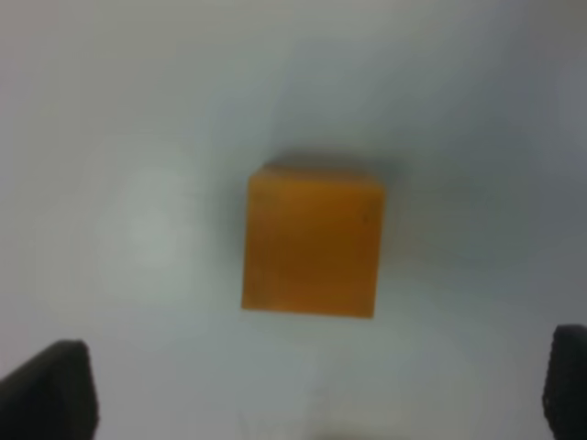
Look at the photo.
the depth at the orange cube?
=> 6.5in
